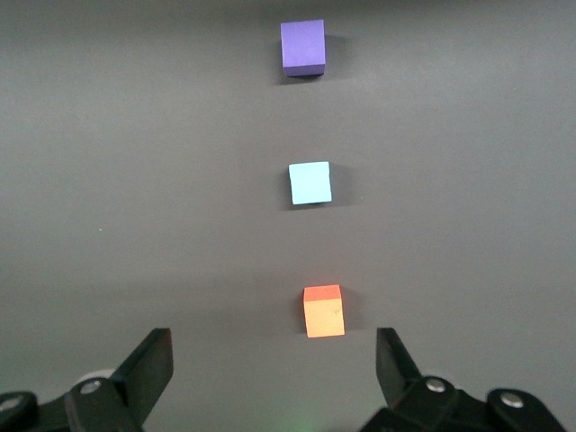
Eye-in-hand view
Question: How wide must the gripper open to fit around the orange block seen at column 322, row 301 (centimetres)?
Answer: 5.8 centimetres

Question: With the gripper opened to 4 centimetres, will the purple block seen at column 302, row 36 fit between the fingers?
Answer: no

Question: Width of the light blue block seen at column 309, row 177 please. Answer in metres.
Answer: 0.058 metres

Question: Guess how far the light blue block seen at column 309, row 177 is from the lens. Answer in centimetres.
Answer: 52.6 centimetres

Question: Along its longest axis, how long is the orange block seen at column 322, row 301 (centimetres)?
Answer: 8.1 centimetres

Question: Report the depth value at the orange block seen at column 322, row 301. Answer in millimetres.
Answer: 558 millimetres

